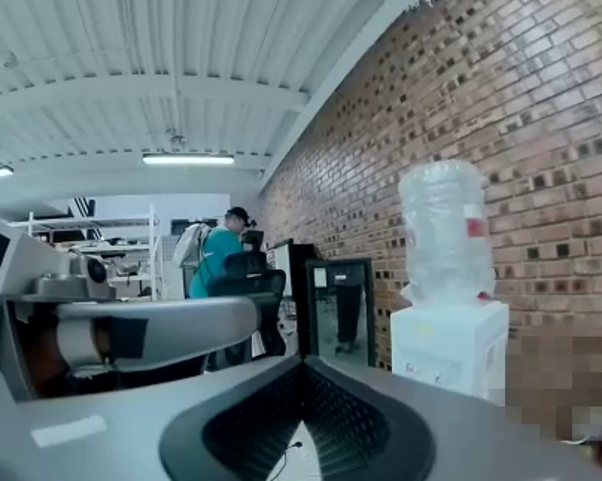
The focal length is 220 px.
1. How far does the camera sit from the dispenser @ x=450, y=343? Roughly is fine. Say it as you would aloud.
four hundred eighty-two millimetres
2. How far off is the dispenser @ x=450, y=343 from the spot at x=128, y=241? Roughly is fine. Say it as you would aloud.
three thousand four hundred ninety-seven millimetres
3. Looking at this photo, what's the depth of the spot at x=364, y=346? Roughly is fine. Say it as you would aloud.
one thousand one hundred sixty-two millimetres
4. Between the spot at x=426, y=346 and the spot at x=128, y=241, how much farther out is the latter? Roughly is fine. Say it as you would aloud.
two thousand one hundred five millimetres
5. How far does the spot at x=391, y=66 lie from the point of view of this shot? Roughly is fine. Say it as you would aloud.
one thousand eighty-nine millimetres
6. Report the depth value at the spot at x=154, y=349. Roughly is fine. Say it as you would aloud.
ninety-six millimetres
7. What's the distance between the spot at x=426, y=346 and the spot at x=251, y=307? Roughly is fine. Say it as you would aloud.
six hundred thirty-three millimetres
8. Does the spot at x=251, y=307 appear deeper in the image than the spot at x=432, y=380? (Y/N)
N
